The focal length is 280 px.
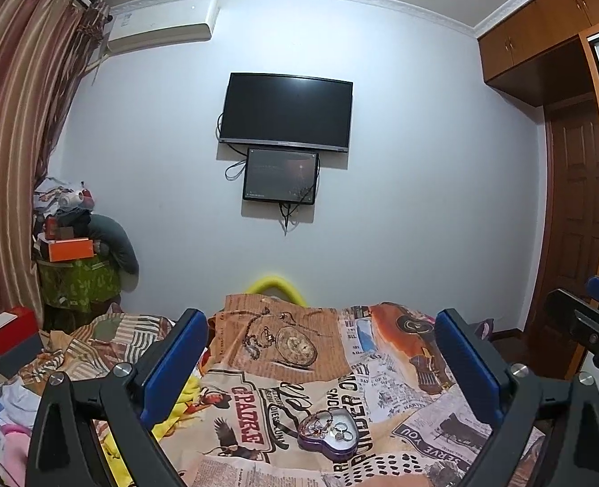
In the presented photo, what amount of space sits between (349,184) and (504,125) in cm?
138.4

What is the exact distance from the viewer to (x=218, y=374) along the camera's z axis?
1.937 ft

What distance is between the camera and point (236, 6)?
52.86 inches

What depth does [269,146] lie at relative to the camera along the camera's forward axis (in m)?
1.454

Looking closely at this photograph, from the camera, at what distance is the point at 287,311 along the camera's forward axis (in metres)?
0.866

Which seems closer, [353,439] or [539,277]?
[353,439]

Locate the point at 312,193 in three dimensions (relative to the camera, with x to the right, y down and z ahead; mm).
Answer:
(69, -272, 1483)

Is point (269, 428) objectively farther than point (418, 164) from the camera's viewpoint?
No

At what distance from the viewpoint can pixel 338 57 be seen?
1.438 m

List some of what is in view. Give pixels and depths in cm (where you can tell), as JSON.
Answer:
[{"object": "newspaper-print sheet", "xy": [410, 397], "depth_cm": 44.9}, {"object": "bed", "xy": [275, 473]}, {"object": "purple heart-shaped tin", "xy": [329, 433], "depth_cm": 37.2}]

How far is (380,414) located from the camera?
43.3 centimetres

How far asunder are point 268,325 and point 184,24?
1.806 metres

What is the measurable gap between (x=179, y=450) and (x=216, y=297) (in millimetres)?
1331

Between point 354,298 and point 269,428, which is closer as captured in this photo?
point 269,428

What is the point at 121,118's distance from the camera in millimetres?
1428

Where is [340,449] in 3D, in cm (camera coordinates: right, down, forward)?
(5.5, 31.5, 33.1)

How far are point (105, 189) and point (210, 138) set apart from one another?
32.03 inches

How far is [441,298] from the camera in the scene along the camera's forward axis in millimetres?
1694
